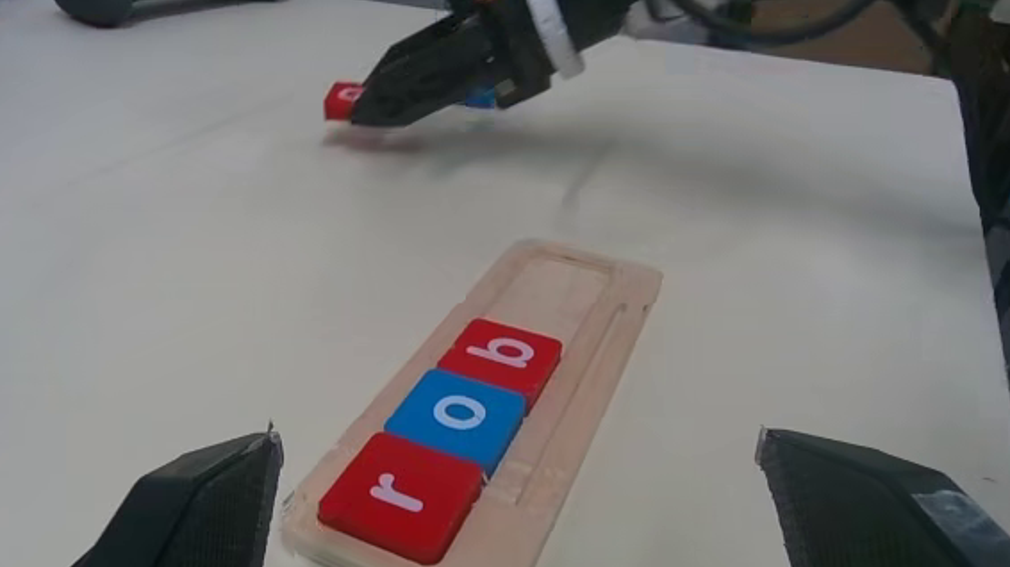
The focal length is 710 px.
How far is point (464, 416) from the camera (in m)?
0.19
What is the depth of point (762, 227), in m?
0.32
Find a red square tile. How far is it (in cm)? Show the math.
Pixel: (404, 496)
Edges: (345, 472), (463, 519)
Size in pixels = √((463 − 345)² + (519 − 472)²) = 127 px
True size ≈ 3.1 cm
Distance = focal length × true size ÷ size in pixels = 710 × 3.1 ÷ 127 = 17.3 cm
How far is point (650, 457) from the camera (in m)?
0.20
